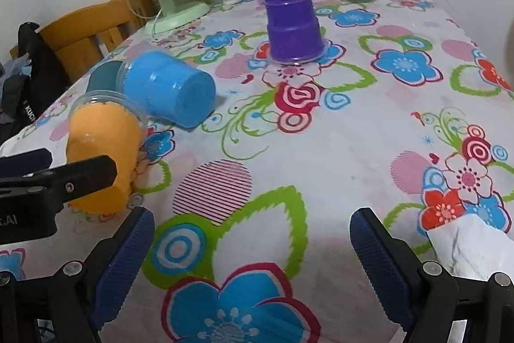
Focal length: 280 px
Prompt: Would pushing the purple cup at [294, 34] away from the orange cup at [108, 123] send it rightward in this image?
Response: Yes

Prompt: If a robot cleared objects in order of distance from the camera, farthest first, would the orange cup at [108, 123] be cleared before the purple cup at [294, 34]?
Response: No

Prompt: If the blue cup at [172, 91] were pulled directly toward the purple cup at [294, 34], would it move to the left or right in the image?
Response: Right

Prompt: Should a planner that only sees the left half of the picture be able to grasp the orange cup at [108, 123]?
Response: Yes

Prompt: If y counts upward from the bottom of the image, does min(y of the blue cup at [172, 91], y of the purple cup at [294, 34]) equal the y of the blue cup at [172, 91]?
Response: Yes

